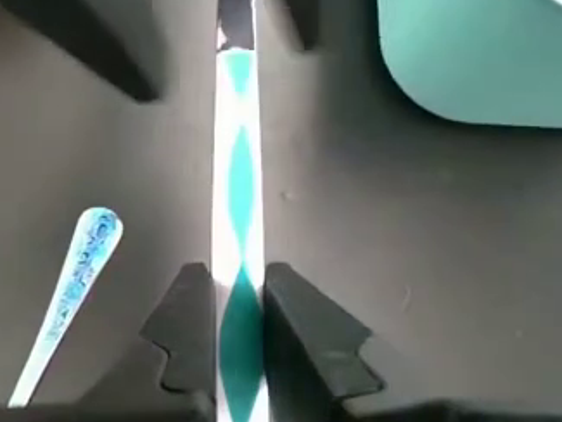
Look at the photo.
Query: distance from camera to pixel <505, 218> in m? Round it.
Result: 0.30 m.
Query: The teal-blue spoon near <236, 236> is how far from the camera in m? Round it.
Result: 0.10 m.
Query: How much distance separates the camera from pixel <180, 332> in m? Round it.
Result: 0.07 m.
Query: Camera distance of pixel <338, 348> in m? Round it.
Result: 0.07 m.
Query: How far off is pixel <213, 362> from whoever took this picture in m? Round it.
Result: 0.07 m.
